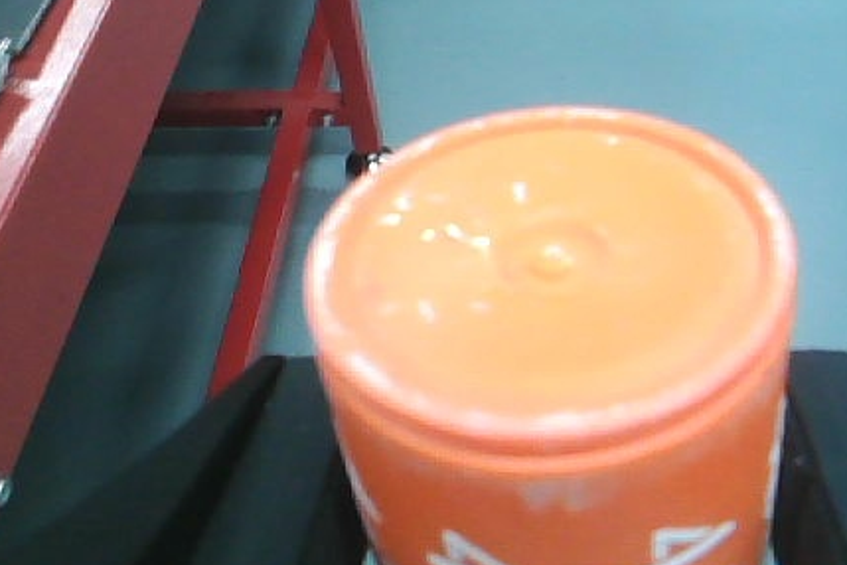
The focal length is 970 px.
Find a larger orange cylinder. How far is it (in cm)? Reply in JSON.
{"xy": [553, 340], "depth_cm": 9.7}
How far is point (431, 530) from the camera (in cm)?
9.9
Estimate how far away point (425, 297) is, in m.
0.101
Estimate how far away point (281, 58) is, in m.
1.697
